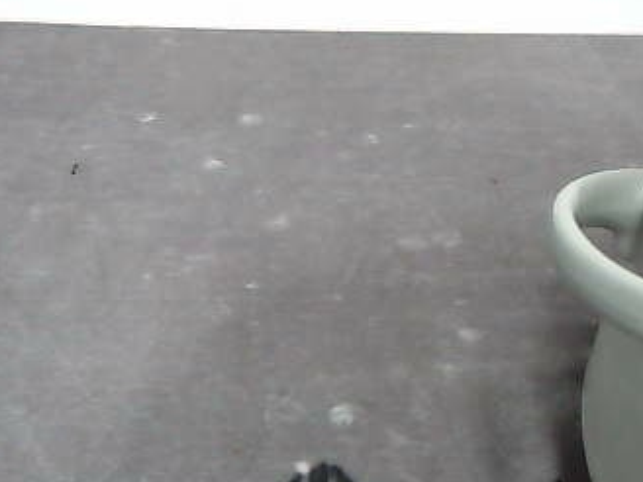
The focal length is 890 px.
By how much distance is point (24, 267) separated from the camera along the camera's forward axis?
0.410 meters

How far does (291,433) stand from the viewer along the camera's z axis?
12.38 inches

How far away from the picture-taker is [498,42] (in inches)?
28.52

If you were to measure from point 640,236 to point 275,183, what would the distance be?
0.959 ft

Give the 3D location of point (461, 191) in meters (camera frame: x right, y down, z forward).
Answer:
(0.077, -0.027, 0.492)

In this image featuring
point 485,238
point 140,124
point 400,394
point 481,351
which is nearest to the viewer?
point 400,394

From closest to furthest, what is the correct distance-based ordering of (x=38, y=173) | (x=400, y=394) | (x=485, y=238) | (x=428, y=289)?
(x=400, y=394), (x=428, y=289), (x=485, y=238), (x=38, y=173)

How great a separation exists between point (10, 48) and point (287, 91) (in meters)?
0.227

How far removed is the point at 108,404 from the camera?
326 millimetres

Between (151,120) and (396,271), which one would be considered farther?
(151,120)

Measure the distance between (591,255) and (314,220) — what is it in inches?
11.07

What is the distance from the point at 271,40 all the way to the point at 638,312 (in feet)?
1.911

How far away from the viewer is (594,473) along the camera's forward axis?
0.260 metres

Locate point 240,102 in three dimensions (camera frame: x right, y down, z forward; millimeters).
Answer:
(-54, -91, 599)

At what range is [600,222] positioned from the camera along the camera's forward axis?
0.222 m

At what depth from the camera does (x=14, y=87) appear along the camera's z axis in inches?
24.33

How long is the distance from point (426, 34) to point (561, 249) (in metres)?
0.573

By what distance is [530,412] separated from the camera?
12.87 inches

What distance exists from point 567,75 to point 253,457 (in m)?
0.450

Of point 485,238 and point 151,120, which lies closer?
point 485,238

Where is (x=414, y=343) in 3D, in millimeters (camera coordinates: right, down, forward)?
(39, 43, 365)

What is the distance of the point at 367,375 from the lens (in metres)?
0.346

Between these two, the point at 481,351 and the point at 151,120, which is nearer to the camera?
the point at 481,351
